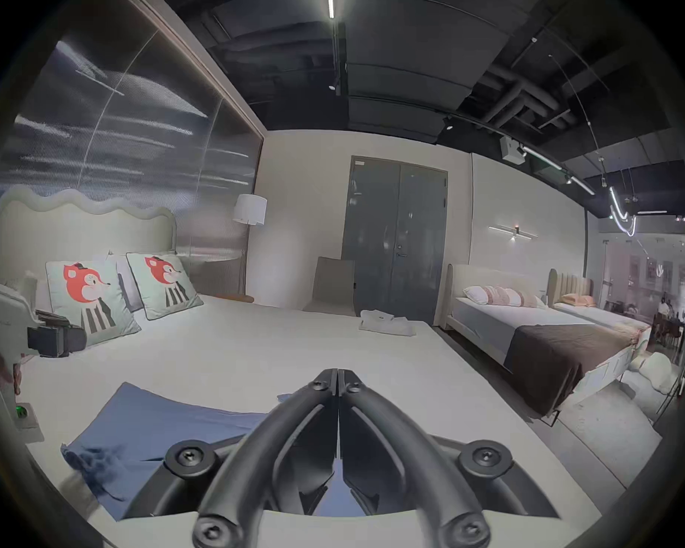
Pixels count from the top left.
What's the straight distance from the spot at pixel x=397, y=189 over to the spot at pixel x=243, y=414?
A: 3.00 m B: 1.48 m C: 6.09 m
A
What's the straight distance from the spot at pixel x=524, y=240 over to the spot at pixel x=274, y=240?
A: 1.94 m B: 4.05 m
B
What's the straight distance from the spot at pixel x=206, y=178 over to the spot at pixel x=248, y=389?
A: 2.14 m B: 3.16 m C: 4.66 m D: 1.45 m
A
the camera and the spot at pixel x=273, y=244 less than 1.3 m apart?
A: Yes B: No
B
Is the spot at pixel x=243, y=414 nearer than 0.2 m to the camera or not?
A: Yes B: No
B
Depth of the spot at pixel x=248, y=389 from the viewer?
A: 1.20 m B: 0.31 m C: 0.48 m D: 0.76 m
C
